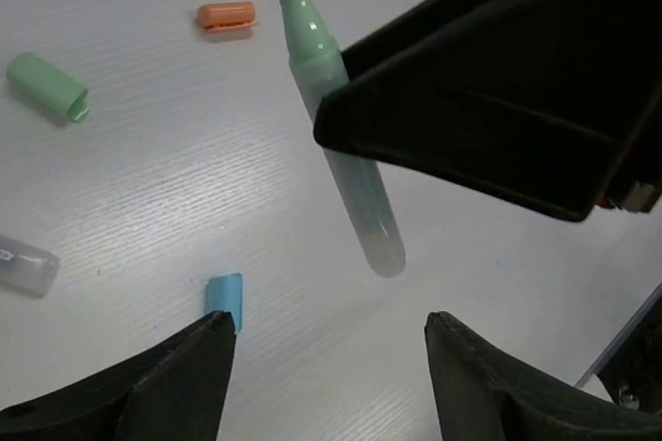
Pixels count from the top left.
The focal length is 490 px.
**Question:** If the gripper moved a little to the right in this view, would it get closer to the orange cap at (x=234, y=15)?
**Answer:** no

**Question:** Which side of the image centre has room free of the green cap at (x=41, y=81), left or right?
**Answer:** right

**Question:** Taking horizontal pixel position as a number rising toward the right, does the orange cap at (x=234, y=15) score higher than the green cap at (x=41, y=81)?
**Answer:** yes

